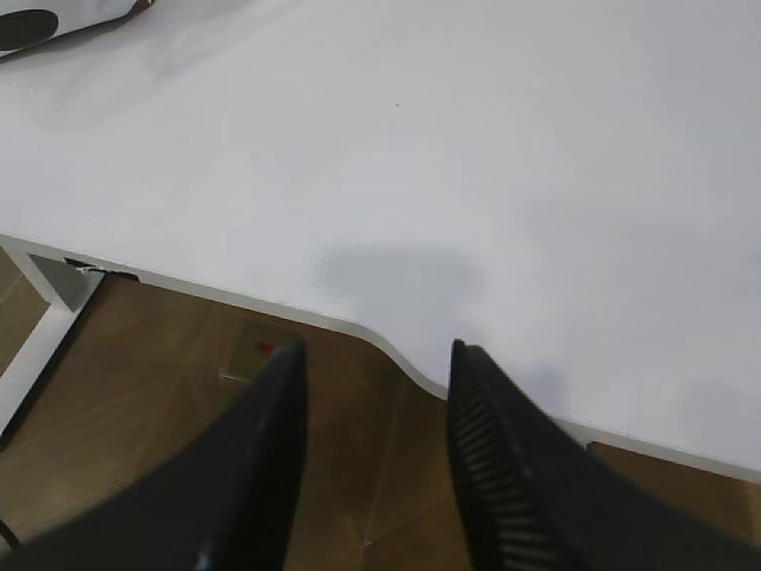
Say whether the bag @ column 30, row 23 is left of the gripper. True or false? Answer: true
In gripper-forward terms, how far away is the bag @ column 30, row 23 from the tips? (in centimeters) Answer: About 37 centimeters.
